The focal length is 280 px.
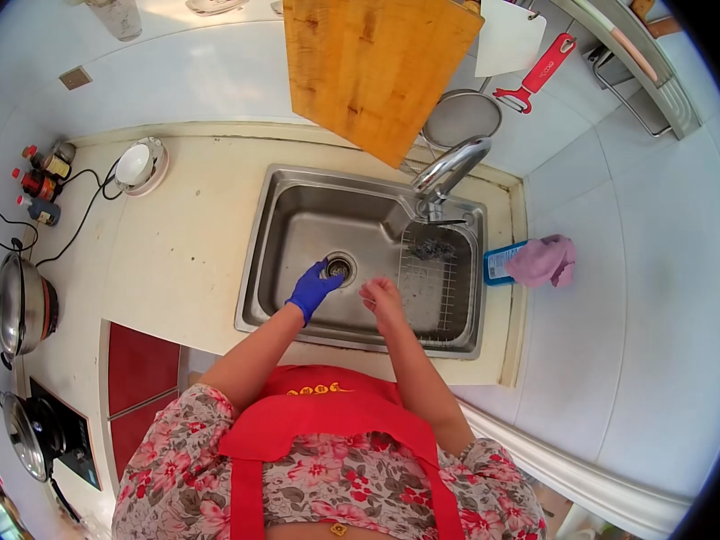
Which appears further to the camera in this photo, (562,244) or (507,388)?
(507,388)

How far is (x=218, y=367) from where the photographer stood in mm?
357

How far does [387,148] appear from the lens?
425mm

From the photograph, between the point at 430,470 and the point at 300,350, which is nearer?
the point at 430,470

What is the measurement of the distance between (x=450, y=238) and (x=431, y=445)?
0.633 metres

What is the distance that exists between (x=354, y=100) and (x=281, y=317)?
1.171ft

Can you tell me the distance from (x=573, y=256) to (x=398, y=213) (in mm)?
530

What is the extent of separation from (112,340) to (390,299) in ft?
5.879

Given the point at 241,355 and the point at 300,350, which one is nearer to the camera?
the point at 241,355

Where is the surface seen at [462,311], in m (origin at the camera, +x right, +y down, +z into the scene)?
(0.280, 0.113, 0.714)

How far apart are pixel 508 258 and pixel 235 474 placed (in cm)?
65.7

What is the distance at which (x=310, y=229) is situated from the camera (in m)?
0.844

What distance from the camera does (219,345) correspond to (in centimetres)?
57.9

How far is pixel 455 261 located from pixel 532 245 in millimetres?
265

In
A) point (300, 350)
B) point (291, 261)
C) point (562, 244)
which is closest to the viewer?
point (562, 244)

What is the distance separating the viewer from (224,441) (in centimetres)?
20.9

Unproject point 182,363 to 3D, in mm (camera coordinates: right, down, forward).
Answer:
(-869, 466, 1111)

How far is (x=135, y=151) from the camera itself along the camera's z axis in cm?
54.0

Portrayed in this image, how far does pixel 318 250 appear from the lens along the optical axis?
868mm

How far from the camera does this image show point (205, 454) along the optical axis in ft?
0.609

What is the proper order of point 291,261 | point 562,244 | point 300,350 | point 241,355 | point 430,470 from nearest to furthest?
point 430,470
point 241,355
point 562,244
point 300,350
point 291,261

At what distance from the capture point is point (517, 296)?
680 mm

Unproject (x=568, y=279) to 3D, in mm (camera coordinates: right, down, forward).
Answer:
(449, 18, 468)
